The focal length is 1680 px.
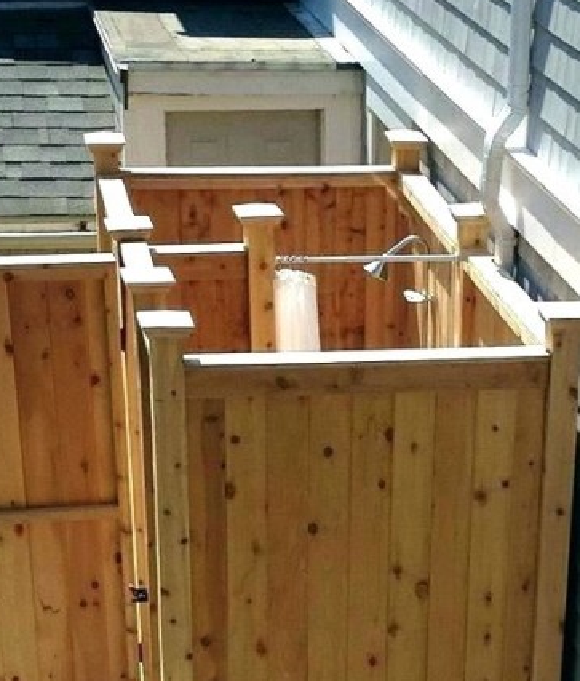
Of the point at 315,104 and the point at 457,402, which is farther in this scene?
the point at 315,104

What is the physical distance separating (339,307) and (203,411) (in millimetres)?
2391

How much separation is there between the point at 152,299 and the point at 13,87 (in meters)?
4.65

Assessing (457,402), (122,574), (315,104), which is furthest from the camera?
(315,104)

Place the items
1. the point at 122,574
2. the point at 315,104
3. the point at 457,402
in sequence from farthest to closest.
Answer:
the point at 315,104, the point at 122,574, the point at 457,402

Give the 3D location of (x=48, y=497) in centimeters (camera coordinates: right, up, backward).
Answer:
(-88, -57, -608)

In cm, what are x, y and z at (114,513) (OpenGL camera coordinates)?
(-65, -64, -616)

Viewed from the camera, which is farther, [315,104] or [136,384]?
[315,104]

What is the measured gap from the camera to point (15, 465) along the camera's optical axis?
603 centimetres

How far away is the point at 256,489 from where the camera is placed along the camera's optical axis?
4.99m

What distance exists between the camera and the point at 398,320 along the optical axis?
7.17 metres

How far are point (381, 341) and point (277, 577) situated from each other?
7.61 feet

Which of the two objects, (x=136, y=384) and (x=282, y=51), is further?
(x=282, y=51)

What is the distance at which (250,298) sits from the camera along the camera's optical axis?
21.7 feet

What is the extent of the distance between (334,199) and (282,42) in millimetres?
2411

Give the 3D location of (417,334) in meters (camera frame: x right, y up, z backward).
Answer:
(0.52, 0.02, -6.91)

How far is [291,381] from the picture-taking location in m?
4.87

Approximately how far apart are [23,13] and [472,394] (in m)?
6.43

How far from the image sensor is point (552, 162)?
5346 mm

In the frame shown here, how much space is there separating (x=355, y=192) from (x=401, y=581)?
243 cm

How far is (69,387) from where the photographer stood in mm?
5976

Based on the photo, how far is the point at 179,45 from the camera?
30.2ft

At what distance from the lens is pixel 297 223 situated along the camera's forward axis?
715 cm
